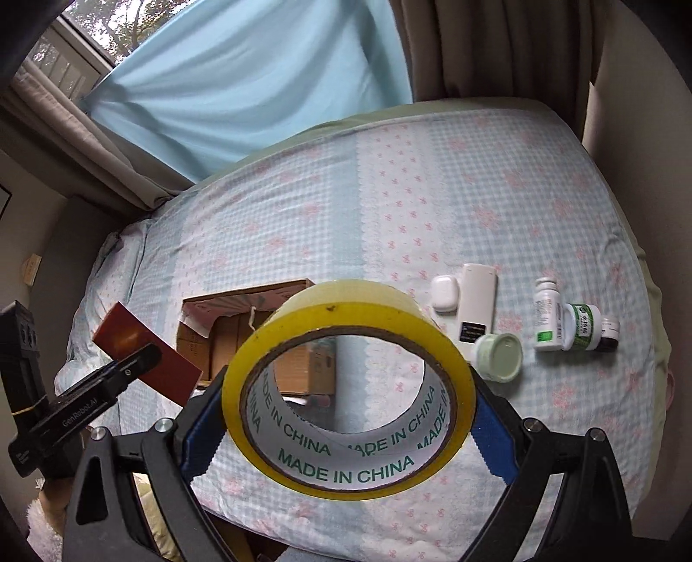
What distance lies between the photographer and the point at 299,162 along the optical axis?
60.3 centimetres

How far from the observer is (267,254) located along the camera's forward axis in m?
0.539

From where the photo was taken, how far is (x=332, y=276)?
467 millimetres

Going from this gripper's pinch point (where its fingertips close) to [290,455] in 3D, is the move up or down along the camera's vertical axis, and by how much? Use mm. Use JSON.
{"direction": "down", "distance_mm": 39}

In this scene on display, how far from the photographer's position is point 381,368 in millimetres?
390

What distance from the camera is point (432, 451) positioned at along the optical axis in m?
0.091

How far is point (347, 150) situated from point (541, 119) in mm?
526

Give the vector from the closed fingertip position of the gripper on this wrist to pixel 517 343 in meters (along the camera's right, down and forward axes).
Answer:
(0.235, 0.035, 0.175)

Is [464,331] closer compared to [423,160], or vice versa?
[464,331]

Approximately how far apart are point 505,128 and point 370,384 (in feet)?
2.064

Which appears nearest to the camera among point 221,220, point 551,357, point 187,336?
point 551,357

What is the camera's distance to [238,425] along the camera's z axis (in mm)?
87

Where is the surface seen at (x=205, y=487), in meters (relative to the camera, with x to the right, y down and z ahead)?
(-0.300, 0.422, 0.391)

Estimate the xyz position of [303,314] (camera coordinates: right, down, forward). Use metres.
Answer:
(-0.013, 0.007, 0.079)

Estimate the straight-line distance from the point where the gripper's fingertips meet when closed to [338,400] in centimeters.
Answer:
29.4

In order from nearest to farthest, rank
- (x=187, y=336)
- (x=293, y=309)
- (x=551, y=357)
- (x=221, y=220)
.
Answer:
(x=293, y=309) → (x=551, y=357) → (x=187, y=336) → (x=221, y=220)

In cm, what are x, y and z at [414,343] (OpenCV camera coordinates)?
(2.1, 1.6, 7.9)

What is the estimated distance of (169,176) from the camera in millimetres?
842

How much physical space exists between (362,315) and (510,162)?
0.557m

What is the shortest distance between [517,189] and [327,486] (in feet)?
1.773

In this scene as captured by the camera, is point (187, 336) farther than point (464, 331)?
Yes

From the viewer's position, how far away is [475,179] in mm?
440

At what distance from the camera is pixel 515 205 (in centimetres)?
39.8

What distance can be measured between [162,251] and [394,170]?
0.742 metres

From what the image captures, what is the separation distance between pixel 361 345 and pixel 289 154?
0.529 metres

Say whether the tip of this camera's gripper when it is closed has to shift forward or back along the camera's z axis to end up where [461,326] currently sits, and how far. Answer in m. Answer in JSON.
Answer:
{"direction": "forward", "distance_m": 0.240}

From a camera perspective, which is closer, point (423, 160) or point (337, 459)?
point (337, 459)
